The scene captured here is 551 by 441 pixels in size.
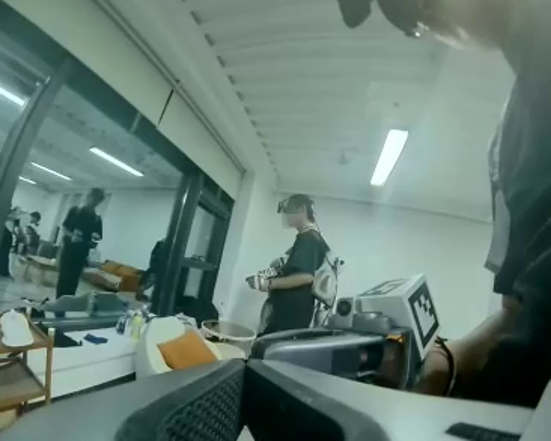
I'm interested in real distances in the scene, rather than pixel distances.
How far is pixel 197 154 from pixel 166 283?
143.6 cm

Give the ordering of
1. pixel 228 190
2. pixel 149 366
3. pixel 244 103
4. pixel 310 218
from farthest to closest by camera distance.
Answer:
pixel 228 190 > pixel 244 103 > pixel 310 218 > pixel 149 366

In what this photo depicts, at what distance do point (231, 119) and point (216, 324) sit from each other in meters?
2.38

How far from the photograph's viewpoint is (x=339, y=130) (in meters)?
2.66

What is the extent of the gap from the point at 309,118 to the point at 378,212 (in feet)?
7.09

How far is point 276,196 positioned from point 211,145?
76.48 inches

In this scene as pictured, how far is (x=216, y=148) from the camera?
2.67 metres

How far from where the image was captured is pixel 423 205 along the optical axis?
145.85 inches

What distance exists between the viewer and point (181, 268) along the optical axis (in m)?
2.33

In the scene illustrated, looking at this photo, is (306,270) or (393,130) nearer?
(306,270)

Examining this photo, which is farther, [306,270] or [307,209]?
[307,209]

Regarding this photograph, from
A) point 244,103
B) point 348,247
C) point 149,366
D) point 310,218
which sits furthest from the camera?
point 348,247

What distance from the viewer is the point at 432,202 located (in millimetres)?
3557

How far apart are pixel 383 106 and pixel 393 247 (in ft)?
7.68

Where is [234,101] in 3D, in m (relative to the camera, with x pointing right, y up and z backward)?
(-0.423, 1.325, -2.391)

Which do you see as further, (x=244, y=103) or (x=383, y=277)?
(x=383, y=277)

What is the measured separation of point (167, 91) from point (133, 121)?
403mm

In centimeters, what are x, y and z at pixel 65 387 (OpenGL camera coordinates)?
(-122.6, -96.8, -77.5)

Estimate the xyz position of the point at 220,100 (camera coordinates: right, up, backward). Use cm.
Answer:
(-52.8, 125.0, -219.6)

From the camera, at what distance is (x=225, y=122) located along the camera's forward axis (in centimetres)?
239.6

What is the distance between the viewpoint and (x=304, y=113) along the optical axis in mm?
2534

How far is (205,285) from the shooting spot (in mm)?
3035

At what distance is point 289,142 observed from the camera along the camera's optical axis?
311.0 cm
